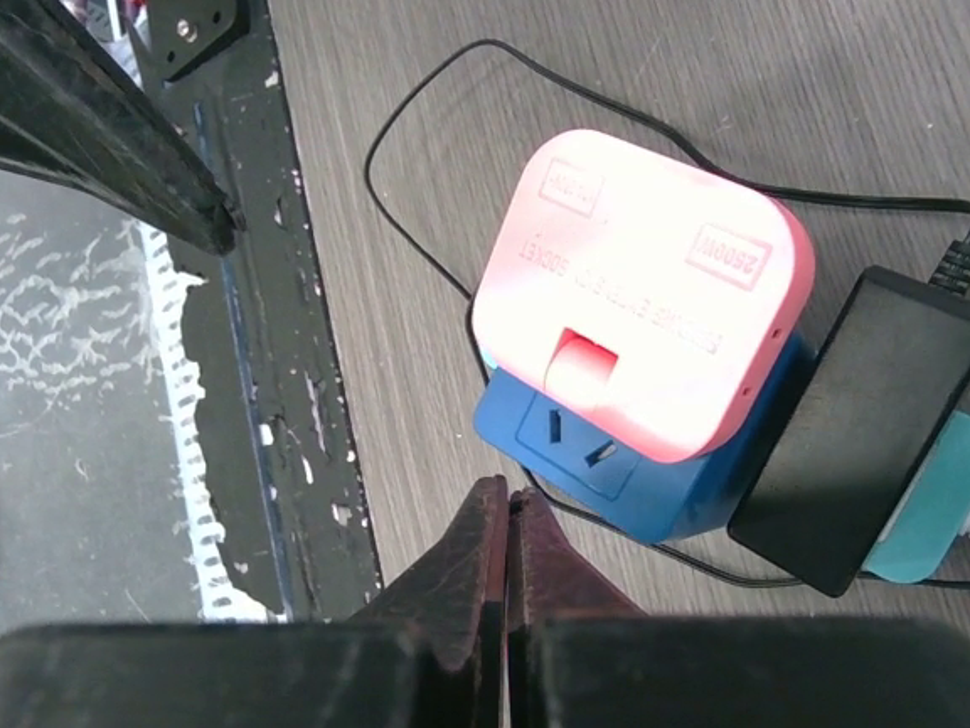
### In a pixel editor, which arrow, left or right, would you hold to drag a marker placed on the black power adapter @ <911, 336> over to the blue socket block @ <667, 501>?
left

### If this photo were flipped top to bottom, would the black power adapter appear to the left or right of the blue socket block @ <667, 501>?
right

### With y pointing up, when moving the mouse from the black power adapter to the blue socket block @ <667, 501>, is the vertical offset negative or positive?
negative

